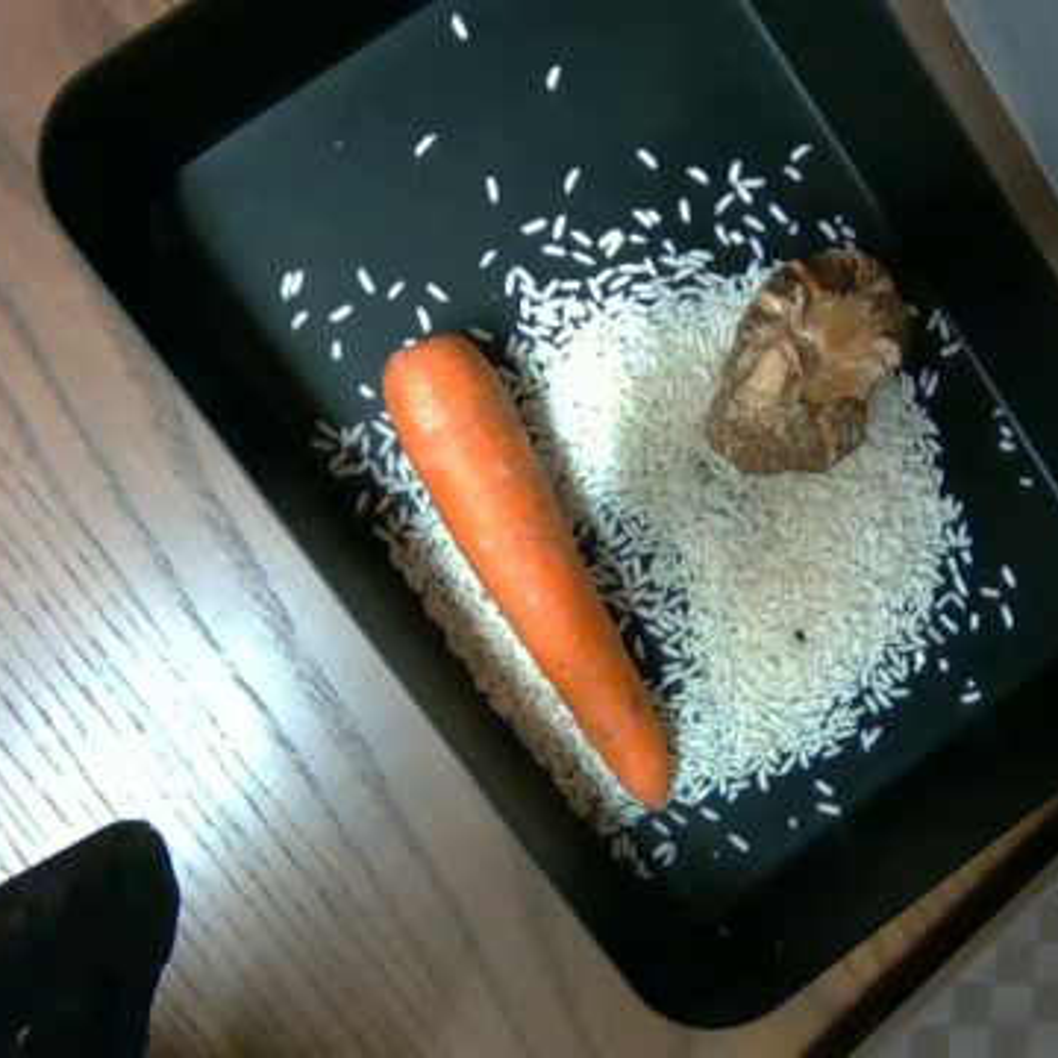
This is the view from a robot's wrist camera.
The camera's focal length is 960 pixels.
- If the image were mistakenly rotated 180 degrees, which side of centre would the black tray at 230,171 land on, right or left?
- Right
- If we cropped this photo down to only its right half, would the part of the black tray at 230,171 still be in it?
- No
